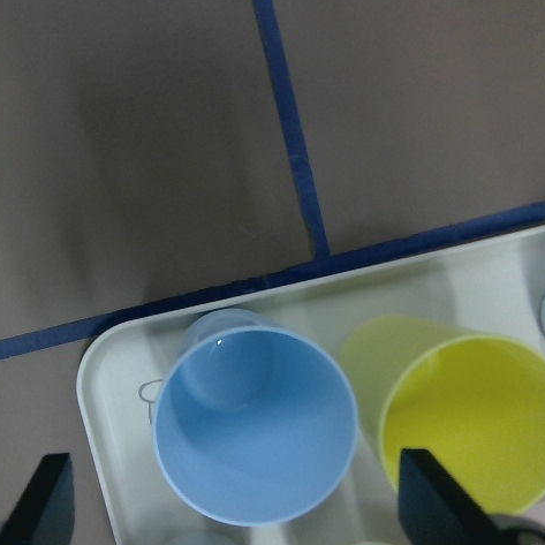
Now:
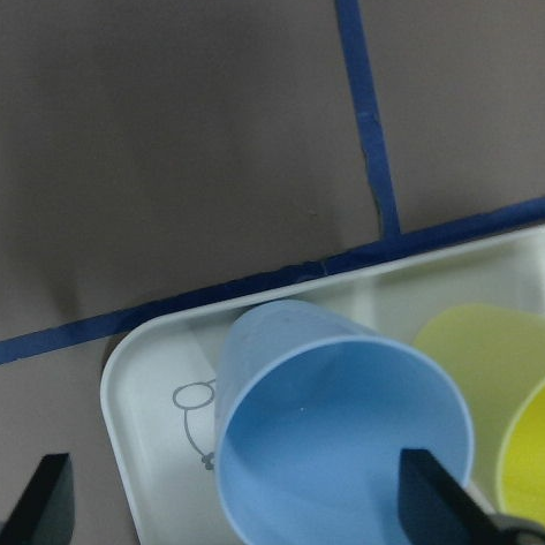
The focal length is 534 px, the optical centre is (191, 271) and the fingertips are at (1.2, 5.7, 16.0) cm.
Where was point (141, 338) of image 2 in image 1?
[111, 339]
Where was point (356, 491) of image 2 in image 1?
[280, 467]
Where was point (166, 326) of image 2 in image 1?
[132, 330]
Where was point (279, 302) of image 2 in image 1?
[226, 310]
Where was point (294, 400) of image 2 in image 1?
[239, 397]
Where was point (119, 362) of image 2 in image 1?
[92, 360]
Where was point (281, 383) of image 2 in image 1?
[228, 381]
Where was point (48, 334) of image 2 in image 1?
[36, 336]
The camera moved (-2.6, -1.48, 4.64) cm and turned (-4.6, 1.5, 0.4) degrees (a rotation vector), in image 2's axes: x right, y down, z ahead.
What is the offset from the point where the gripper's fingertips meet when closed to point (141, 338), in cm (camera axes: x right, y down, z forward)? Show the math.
In image 1: (111, 339)
Lens distortion: small
With the camera's turn undone = (111, 339) rotated by (4.6, -1.5, -0.4) degrees = (98, 297)
Shift in x = 98 - 141 = -43 px
Pixels from centre = 98 - 191 = -93 px
Depth = (focal length × move right - pixels from centre × move ahead) / shift = (534 × (-2.6) - (-93) × 4.64) / (-43) = (-1388.4 - (-431.52)) / (-43) = -956.88 / (-43) = 22.3 cm
Right of the camera = (x - centre x) × depth / focal length = (141 - 191) × 22.3 / 534 = -2.1 cm
Down from the camera = (y - centre y) × depth / focal length = (338 - 271) × 22.3 / 534 = 2.8 cm
Offset = (right, down, depth) - fingertips = (-2.1, 2.8, 22.3) - (1.2, 5.7, 16.0) = (-3.3, -2.9, 6.3) cm
Between the fingers? no
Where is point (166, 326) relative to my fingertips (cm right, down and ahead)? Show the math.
In image 1: (132, 330)
Lens distortion: small
With the camera's turn undone = (132, 330) rotated by (4.6, -1.5, -0.4) degrees = (118, 287)
Shift in x = 118 - 166 = -48 px
Pixels from centre = 118 - 191 = -73 px
Depth = (focal length × move right - pixels from centre × move ahead) / shift = (534 × (-2.6) - (-73) × 4.64) / (-48) = (-1388.4 - (-338.72)) / (-48) = -1049.68 / (-48) = 21.9 cm
Right of the camera = (x - centre x) × depth / focal length = (166 - 191) × 21.9 / 534 = -1.0 cm
Down from the camera = (y - centre y) × depth / focal length = (326 - 271) × 21.9 / 534 = 2.3 cm
Offset = (right, down, depth) - fingertips = (-1.0, 2.3, 21.9) - (1.2, 5.7, 16.0) = (-2.2, -3.4, 5.9) cm
Between the fingers? no
